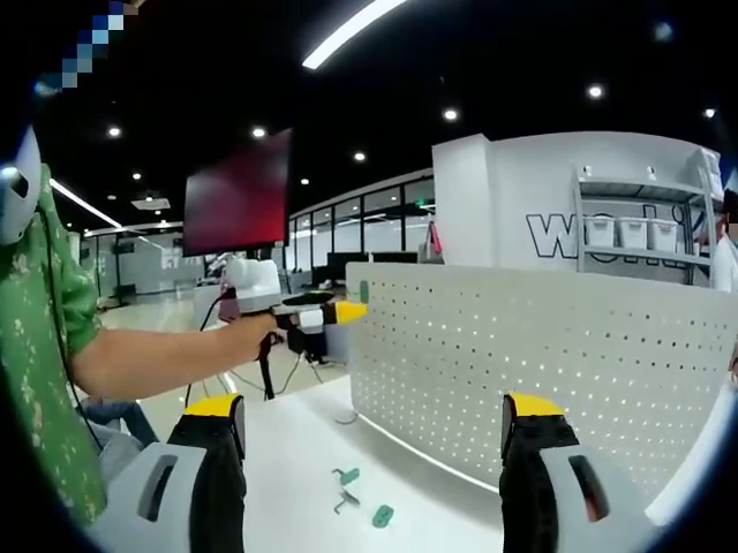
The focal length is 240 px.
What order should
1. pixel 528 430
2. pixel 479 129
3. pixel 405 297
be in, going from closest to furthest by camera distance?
1. pixel 528 430
2. pixel 405 297
3. pixel 479 129

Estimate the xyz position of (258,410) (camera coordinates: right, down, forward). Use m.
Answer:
(-0.299, 0.330, 0.527)

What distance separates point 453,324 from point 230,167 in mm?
827

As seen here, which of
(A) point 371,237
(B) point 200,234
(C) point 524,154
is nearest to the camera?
(B) point 200,234

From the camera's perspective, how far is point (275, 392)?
190.5 centimetres

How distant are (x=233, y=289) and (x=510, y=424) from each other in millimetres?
340

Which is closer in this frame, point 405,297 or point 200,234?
point 405,297

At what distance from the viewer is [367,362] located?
0.491 metres

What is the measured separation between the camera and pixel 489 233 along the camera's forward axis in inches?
90.13

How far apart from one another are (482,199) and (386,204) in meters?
2.292

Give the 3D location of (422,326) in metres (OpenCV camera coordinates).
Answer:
(0.078, 0.065, 0.374)

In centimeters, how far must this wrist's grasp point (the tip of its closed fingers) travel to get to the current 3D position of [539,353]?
22.0

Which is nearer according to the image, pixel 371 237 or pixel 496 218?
pixel 496 218

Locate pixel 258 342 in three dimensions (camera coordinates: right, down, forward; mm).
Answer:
(-160, 81, 309)

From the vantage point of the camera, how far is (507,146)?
2191 millimetres

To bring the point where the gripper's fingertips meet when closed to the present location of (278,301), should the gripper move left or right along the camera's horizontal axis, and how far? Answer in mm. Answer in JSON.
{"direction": "left", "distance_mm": 141}

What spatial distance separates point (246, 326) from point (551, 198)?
279.1 cm

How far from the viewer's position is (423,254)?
2.780 metres

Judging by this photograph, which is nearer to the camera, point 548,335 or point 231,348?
point 548,335

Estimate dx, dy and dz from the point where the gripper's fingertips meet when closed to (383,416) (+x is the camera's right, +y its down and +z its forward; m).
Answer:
(0.011, 0.226, 0.341)

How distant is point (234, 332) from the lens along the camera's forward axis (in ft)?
0.945

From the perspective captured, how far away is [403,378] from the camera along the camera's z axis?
41.7 centimetres

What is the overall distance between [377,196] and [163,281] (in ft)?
16.847

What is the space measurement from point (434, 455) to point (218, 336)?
16.59 inches

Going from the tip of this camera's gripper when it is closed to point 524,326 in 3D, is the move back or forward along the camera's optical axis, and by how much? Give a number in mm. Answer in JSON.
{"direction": "forward", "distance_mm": 125}

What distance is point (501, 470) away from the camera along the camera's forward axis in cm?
26.3

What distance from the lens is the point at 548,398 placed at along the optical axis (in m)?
0.223
